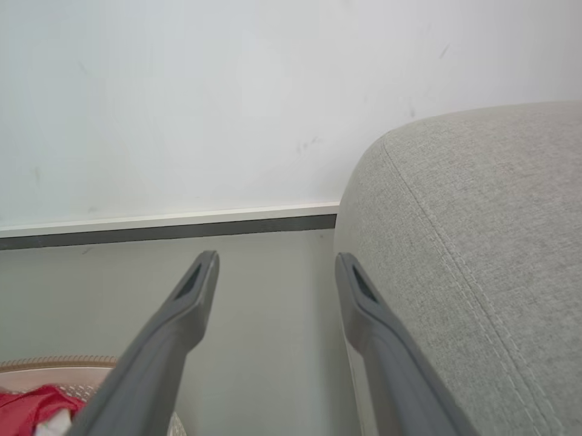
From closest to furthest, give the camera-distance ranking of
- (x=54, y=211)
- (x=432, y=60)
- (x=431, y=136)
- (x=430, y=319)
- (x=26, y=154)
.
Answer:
(x=430, y=319) < (x=431, y=136) < (x=432, y=60) < (x=26, y=154) < (x=54, y=211)

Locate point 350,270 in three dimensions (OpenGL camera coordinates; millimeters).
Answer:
(19, -17, -97)

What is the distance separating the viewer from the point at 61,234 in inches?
26.84

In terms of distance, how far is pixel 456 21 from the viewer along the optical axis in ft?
1.516

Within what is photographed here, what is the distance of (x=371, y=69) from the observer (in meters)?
0.502

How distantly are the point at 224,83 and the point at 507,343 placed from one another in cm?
51.5

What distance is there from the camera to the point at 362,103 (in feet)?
1.751

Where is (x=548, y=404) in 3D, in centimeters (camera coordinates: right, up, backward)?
(10.4, -7.5, -11.2)

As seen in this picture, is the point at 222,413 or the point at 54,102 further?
the point at 54,102

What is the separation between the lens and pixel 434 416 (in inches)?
2.13

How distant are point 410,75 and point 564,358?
493 millimetres

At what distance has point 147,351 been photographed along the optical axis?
0.066 meters

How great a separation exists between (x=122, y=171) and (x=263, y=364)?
465 millimetres

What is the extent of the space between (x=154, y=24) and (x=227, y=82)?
0.430 ft

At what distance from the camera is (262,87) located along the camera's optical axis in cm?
51.4

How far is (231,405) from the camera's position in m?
0.406

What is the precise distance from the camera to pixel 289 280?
0.588 meters

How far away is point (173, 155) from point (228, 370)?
16.02 inches

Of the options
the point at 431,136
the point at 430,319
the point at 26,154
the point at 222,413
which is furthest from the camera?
the point at 26,154

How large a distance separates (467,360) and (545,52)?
0.578m

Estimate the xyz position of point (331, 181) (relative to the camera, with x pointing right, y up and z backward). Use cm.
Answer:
(8.2, 7.4, -62.4)

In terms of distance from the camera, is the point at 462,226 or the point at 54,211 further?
the point at 54,211

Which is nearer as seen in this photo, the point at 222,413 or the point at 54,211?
the point at 222,413
